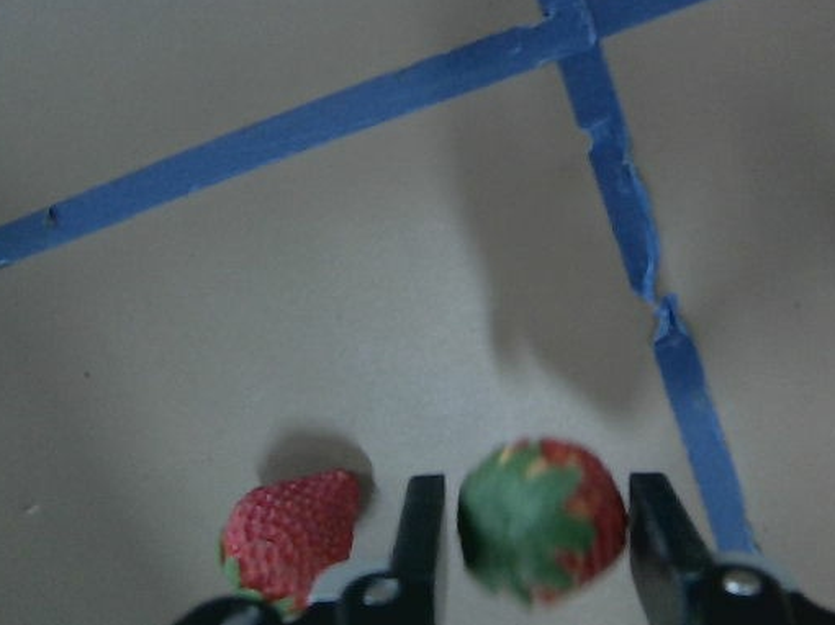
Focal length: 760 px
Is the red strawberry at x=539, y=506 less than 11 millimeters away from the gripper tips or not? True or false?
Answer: false
